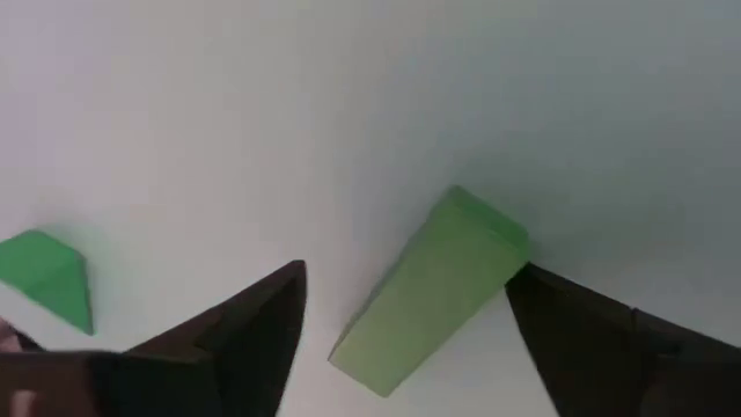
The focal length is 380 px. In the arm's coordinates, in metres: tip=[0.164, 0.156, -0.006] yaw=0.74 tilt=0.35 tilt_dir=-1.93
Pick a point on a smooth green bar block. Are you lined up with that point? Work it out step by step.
Smooth green bar block: at (431, 291)
Where the gripper would land: (408, 275)
Gap right in the image ≈ 0.008 m
Gap up in the image ≈ 0.005 m, after correcting for the viewing angle (in raw pixels, the point is below the landing spot)
Image right, in the arm's axes = (cos(yaw), sin(yaw)) = (cos(0.74), sin(0.74)) = (0.738, 0.674)
Image up, in the arm's axes = (-sin(yaw), cos(yaw)) = (-0.674, 0.738)
Move = gap right × image right + gap up × image up = 0.008 × (0.738, 0.674) + 0.005 × (-0.674, 0.738) = (0.003, 0.009) m
New position = tip + move = (0.164, 0.156) + (0.003, 0.009) = (0.167, 0.165) m
Distance to move = √(0.003² + 0.009²) = 0.009 m
Lined up (within 0.02 m)? 0.009 < 0.02, so yes
